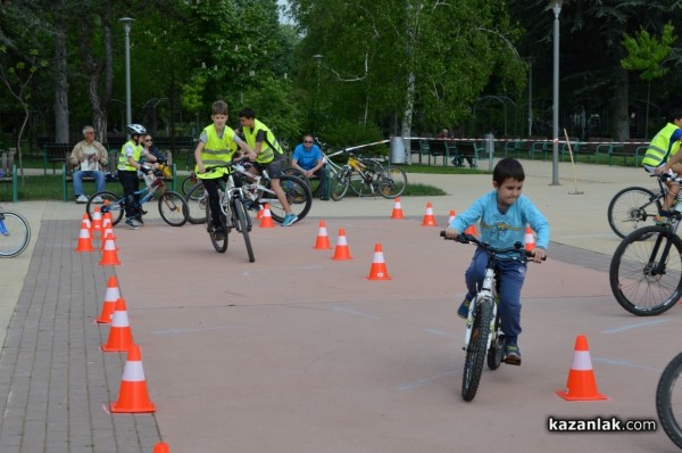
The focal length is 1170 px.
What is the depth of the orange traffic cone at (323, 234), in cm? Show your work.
Endpoints: (321, 219), (322, 249)
Physical span ≈ 36.6 cm
Apparent span = √((322 - 321)² + (249 - 219)²) = 30 px
Distance = focal length × physical span / apparent span = 1170 × 36.6 / 30 = 1427.4 cm
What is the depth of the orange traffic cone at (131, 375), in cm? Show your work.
Endpoints: (132, 344), (132, 413)
Physical span ≈ 36.7 cm
Apparent span = 413 - 344 = 69 px
Distance = focal length × physical span / apparent span = 1170 × 36.7 / 69 = 622.3 cm
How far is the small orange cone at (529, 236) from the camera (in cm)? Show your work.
Endpoints: (529, 225), (528, 251)
Physical span ≈ 29.1 cm
Apparent span = √((529 - 528)² + (251 - 225)²) = 26 px
Distance = focal length × physical span / apparent span = 1170 × 29.1 / 26 = 1309.5 cm
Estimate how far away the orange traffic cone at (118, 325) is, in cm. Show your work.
Endpoints: (123, 299), (106, 352)
Physical span ≈ 37.0 cm
Apparent span = √((123 - 106)² + (352 - 299)²) = 56 px
Distance = focal length × physical span / apparent span = 1170 × 37.0 / 56 = 773.0 cm
